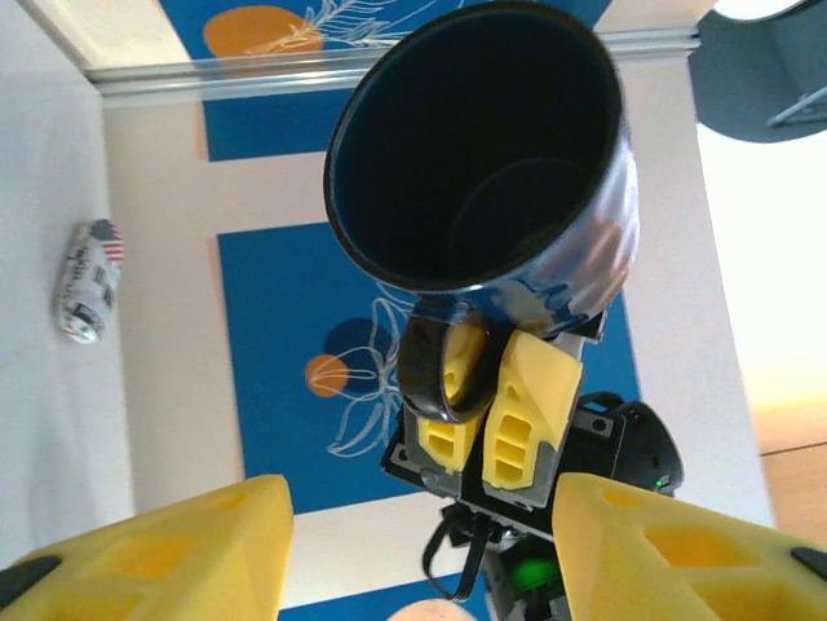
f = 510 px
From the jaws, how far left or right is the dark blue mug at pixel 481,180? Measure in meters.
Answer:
Right 0.025 m.
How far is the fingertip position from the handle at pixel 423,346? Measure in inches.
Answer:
Approx. 2.2 in.
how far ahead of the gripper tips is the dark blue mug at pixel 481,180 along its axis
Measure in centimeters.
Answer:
Approx. 14.7 cm.
